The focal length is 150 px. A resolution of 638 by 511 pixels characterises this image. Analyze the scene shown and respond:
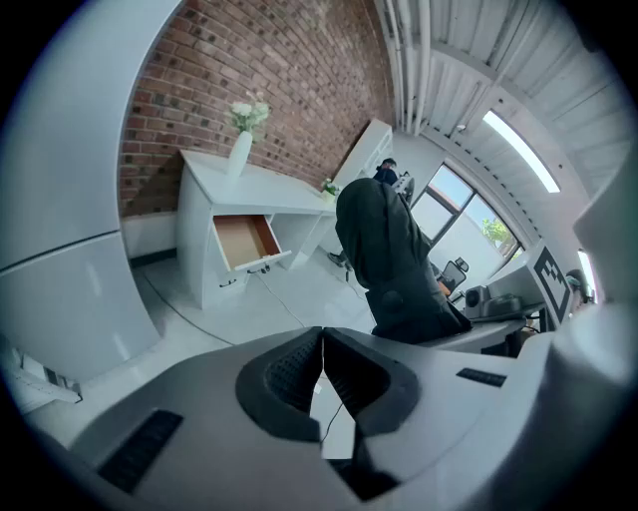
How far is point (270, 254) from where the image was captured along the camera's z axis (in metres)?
0.76

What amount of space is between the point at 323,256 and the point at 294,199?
1.30 meters

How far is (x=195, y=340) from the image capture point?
600 mm

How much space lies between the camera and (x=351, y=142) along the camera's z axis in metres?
1.70

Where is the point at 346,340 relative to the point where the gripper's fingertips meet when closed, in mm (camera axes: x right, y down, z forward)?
(7, -1, -27)

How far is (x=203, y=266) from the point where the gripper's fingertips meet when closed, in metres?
0.70

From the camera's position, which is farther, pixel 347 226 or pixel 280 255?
pixel 280 255

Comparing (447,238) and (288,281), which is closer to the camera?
(288,281)

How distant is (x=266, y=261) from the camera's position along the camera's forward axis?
22.97 inches

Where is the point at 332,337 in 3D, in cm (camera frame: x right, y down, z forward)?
(0.8, 5.5, 9.2)

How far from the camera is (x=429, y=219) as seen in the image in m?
2.80

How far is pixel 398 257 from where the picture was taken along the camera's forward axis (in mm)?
99

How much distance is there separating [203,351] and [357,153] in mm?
2441

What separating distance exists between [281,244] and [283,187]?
2.035ft

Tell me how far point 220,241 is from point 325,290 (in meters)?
1.16

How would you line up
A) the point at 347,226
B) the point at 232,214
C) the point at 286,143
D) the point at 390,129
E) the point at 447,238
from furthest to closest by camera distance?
the point at 447,238 > the point at 390,129 > the point at 286,143 > the point at 232,214 > the point at 347,226

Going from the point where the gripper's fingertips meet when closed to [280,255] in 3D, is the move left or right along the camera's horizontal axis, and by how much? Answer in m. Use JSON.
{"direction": "left", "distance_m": 0.183}

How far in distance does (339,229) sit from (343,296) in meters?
1.59

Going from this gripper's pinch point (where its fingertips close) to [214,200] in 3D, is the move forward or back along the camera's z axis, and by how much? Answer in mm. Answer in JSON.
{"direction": "forward", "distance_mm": 272}

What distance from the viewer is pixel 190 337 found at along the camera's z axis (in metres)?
0.59

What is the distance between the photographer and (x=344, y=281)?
6.107 feet

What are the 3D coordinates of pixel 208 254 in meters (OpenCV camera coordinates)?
(-0.466, 0.000, 0.543)

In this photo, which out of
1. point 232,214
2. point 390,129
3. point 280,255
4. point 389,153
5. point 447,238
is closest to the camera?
point 232,214

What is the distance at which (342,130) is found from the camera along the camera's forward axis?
1404 mm

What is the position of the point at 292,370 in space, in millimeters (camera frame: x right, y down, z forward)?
(-16, 65, 71)

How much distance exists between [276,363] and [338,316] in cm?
141.4

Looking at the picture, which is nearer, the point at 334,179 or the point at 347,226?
the point at 347,226
